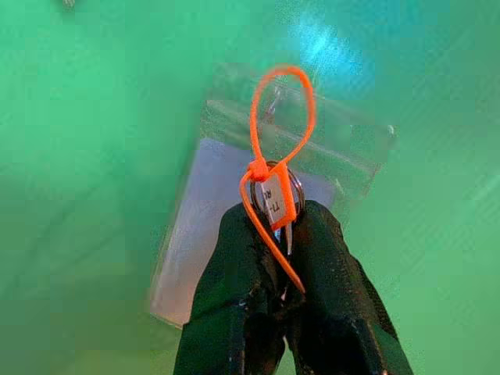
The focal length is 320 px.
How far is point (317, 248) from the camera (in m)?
0.07
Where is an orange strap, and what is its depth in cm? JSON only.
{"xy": [259, 172], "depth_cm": 8.5}
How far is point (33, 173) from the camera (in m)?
0.12
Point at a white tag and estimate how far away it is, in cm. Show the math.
Position in the image: (271, 187)
Edge pixels: (268, 178), (278, 220)
Span in the image = √((278 − 268)² + (220 − 178)²) = 43 px
Real span ≈ 1.1 cm
Depth = focal length × real span / span in the image = 320 × 1.1 / 43 = 8.2 cm
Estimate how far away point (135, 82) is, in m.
0.12
